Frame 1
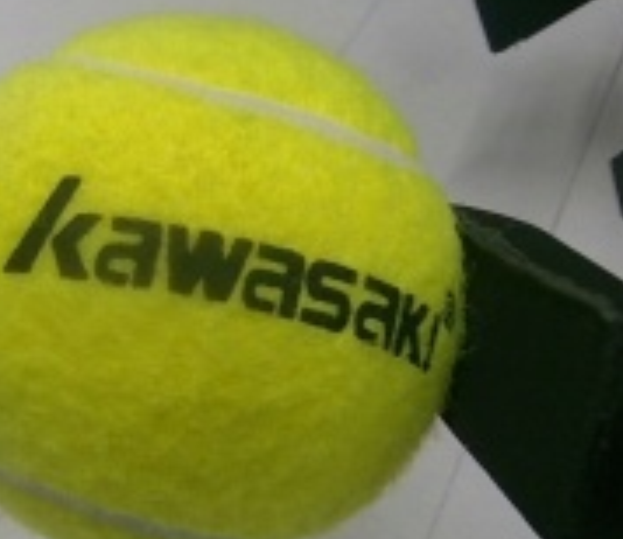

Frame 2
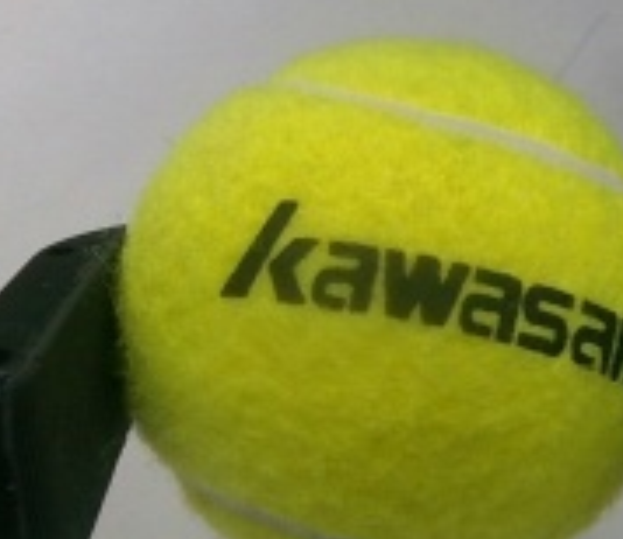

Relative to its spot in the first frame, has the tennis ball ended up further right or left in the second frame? right
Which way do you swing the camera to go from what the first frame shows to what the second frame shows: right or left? left
